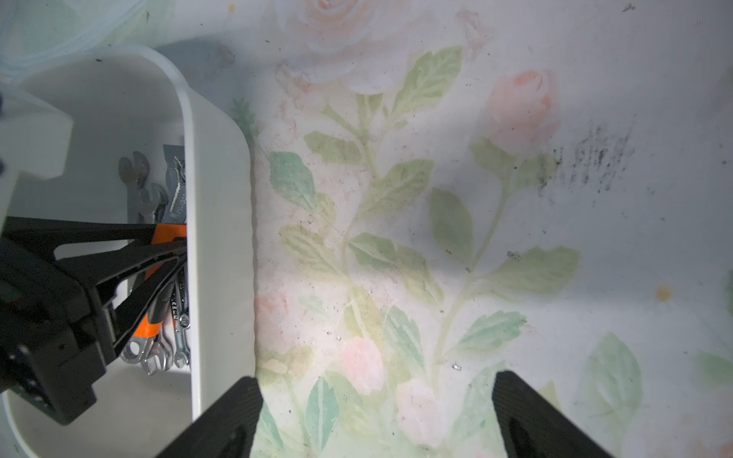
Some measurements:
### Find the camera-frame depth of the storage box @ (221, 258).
The depth is 160 mm.

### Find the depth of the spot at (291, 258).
The depth is 199 mm.

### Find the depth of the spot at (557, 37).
The depth is 158 mm.

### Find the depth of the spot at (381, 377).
The depth is 185 mm.

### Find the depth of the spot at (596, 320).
The depth is 156 mm.

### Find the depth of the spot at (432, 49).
The depth is 174 mm.

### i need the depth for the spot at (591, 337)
The spot at (591, 337) sits about 157 mm away.

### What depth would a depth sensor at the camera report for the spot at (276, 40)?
Its depth is about 198 mm.

